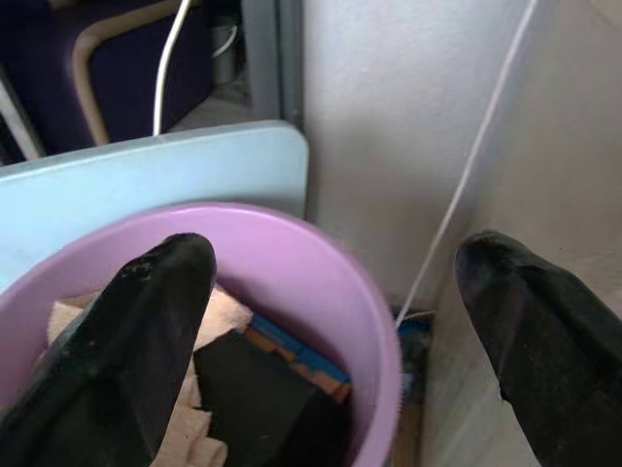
**How far into the scene is the purple basket at (374, 332), counting from the camera (cm)? Roughly is fine. Don't use digits.**
twenty-nine centimetres

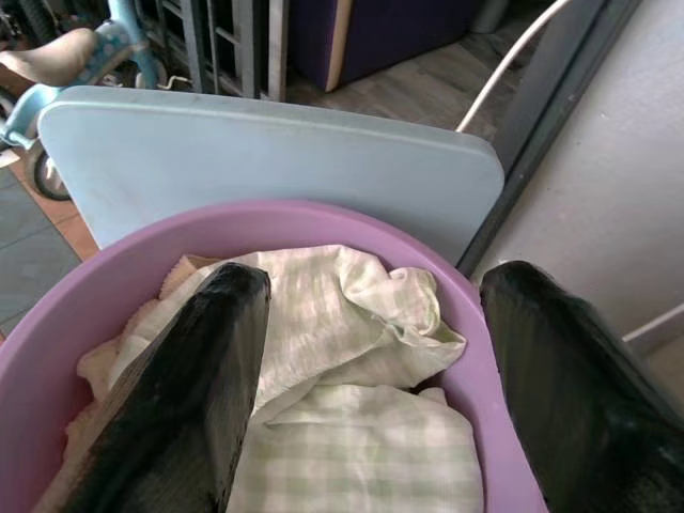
**How far into the scene is the clothes at (354, 429), counting from the camera (cm)? Roughly is fine. Don't use digits.**
twenty-eight centimetres

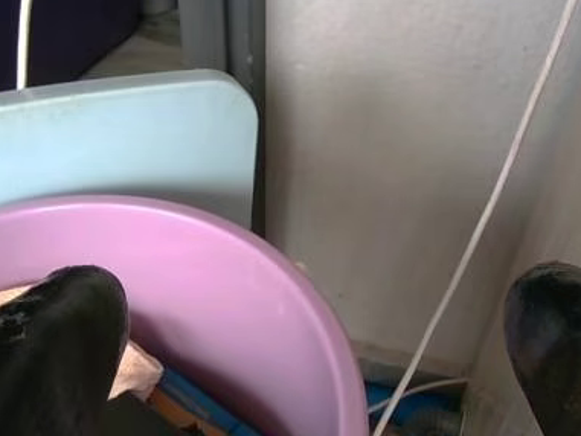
**How far into the scene is the pink basin at (293, 343), counting from the camera (cm)? Roughly is fine. Don't use digits.**
thirty-six centimetres

